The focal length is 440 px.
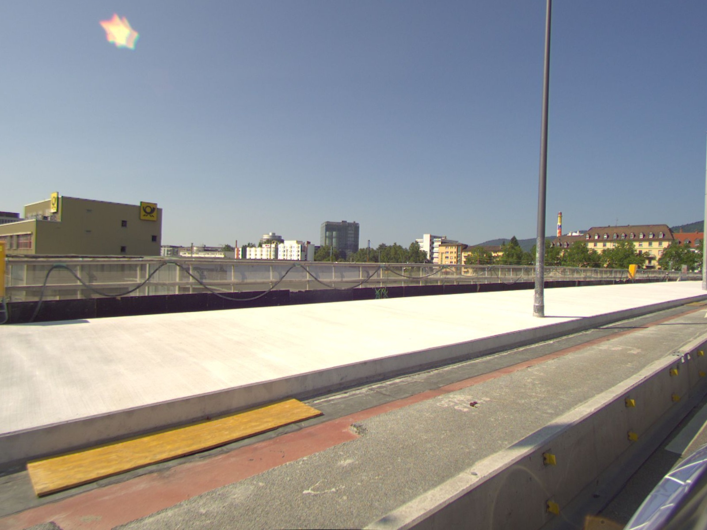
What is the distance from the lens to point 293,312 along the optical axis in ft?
32.6

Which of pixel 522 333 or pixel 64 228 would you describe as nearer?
pixel 522 333

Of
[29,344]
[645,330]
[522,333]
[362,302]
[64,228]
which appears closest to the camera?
[29,344]

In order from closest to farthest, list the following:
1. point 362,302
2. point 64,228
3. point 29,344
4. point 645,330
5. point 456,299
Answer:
1. point 29,344
2. point 645,330
3. point 362,302
4. point 456,299
5. point 64,228

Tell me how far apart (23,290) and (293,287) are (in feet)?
20.8

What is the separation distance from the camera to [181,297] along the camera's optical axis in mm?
10110

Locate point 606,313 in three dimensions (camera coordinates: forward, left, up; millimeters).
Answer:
(12371, -6842, -1274)

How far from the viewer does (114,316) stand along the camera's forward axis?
8.71 metres

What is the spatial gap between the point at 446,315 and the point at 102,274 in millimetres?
7628

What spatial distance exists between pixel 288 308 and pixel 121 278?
12.2 feet

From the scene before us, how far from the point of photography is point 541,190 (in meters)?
11.3

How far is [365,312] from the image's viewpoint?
34.6 ft

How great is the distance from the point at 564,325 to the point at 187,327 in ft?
27.0

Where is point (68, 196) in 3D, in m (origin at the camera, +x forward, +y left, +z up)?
(76.62, 51.78, 11.96)

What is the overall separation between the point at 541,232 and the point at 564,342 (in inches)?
121

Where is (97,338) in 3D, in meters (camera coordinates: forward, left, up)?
(6.45, 3.90, -1.07)

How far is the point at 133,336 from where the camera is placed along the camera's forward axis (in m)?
6.68

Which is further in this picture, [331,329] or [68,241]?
[68,241]

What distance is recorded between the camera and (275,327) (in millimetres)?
7953

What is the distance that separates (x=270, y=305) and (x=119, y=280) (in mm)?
3523

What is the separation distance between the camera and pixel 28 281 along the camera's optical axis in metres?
8.01

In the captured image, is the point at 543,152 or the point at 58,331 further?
the point at 543,152

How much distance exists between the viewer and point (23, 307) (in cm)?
797
